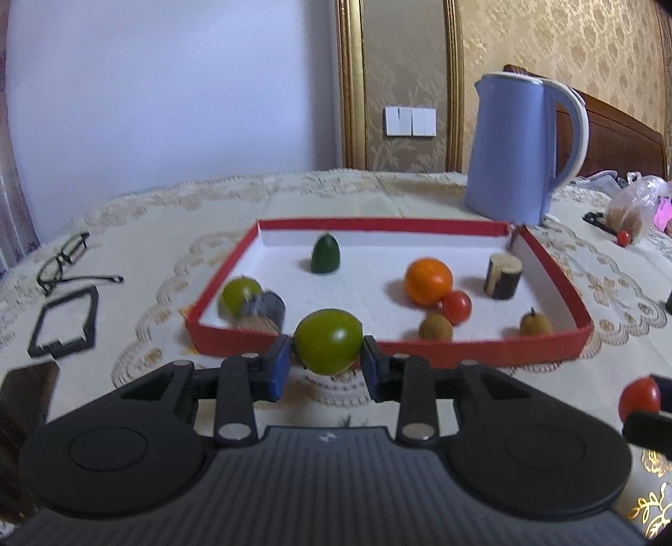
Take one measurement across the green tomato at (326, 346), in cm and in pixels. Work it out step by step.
Physical size ≈ 3.3 cm
Opposite edges: (321, 375), (333, 309)
Size in pixels = sqrt((333 - 321)^2 + (375 - 309)^2) = 67 px
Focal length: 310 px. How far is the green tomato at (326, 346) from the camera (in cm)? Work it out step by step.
Depth = focal length * physical size / size in pixels = 310 * 3.3 / 67 = 15.3 cm
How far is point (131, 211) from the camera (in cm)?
54.6
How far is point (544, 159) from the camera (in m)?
0.364
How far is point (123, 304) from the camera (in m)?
0.283
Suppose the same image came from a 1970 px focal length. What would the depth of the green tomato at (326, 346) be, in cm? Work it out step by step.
Depth = focal length * physical size / size in pixels = 1970 * 3.3 / 67 = 97.0 cm
